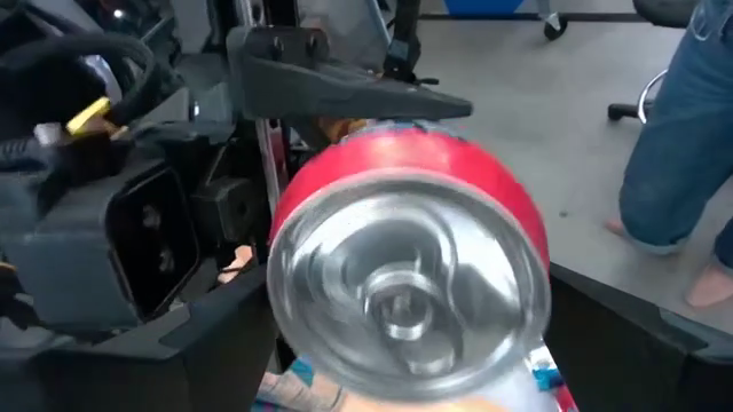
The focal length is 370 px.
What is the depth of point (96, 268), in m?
0.11
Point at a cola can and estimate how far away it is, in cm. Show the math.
Location: (408, 285)
Endpoints: (268, 262), (548, 262)
Size in pixels = 548 - 268 = 280 px
Actual size ≈ 6.1 cm
Depth = focal length × actual size / size in pixels = 370 × 6.1 / 280 = 8.1 cm
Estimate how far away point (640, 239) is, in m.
1.05
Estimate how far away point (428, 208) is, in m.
0.08
